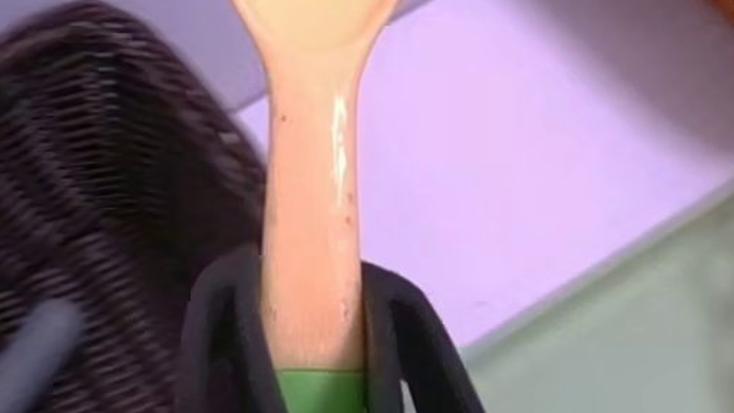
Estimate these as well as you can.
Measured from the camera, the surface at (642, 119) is 42.3 centimeters away.
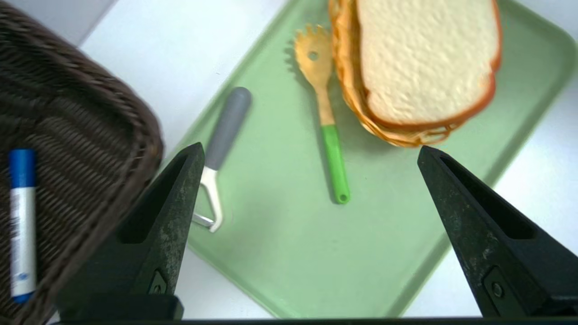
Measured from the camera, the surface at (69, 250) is 20.0 centimeters away.
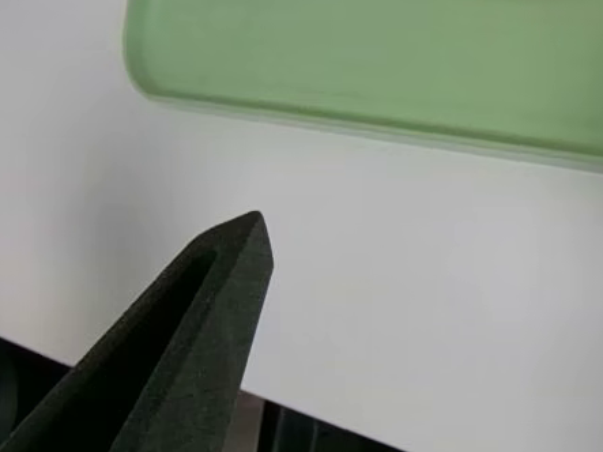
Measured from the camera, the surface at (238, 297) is 11.3 centimeters away.
